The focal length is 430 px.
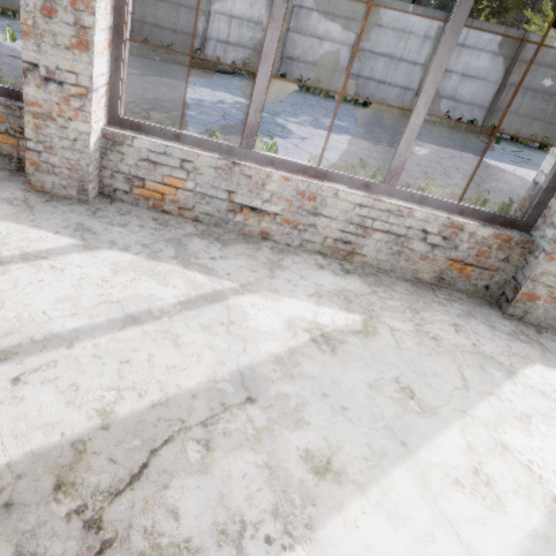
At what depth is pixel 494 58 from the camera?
15.9 m

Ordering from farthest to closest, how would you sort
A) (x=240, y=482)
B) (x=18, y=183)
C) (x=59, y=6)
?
(x=18, y=183) > (x=59, y=6) > (x=240, y=482)

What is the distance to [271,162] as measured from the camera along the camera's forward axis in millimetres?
3765

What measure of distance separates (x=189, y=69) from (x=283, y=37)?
365 cm

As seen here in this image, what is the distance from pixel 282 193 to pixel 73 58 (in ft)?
6.67

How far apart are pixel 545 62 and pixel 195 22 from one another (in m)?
13.3

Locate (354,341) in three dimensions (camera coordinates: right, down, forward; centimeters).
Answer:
(54, 43, 331)

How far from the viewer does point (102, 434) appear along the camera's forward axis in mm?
2222

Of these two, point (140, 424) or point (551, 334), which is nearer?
point (140, 424)

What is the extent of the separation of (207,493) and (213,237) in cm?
225

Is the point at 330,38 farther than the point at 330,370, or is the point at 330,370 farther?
the point at 330,38

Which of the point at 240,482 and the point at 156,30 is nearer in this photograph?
the point at 240,482

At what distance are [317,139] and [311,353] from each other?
9.31m

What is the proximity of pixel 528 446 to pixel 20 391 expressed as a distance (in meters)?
3.00

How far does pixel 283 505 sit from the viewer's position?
2226 millimetres

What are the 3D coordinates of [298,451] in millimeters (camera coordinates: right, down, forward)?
(91, 904, 2471)

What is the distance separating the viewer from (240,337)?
9.90 feet

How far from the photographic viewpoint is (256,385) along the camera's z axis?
2.73 metres

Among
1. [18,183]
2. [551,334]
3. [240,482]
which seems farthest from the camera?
[551,334]

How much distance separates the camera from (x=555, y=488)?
9.11 feet

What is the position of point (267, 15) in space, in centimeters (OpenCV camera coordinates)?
(-43, -1011, 1534)

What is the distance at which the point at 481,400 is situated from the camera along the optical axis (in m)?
3.18

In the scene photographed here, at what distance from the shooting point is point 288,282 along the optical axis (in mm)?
3677
